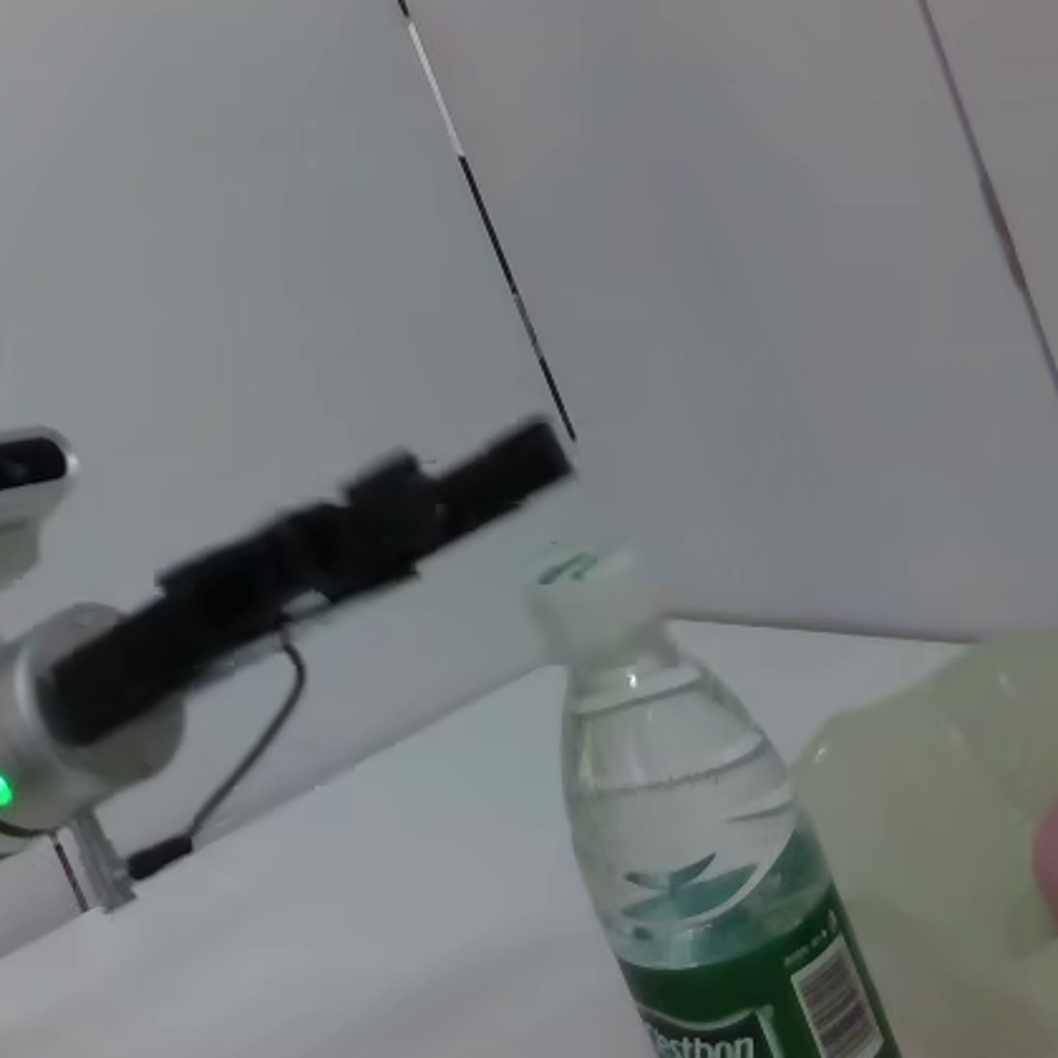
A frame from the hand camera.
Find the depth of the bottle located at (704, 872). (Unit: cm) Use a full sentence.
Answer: The distance from the camera to the bottle located at (704, 872) is 37.3 cm.
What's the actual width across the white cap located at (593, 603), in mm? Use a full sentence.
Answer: To grasp the white cap located at (593, 603), the gripper must open about 30 mm.
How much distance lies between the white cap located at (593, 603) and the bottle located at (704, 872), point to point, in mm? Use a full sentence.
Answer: The Euclidean distance from the white cap located at (593, 603) to the bottle located at (704, 872) measures 70 mm.
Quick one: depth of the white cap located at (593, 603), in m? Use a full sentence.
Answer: The white cap located at (593, 603) lies at roughly 0.381 m from the camera.
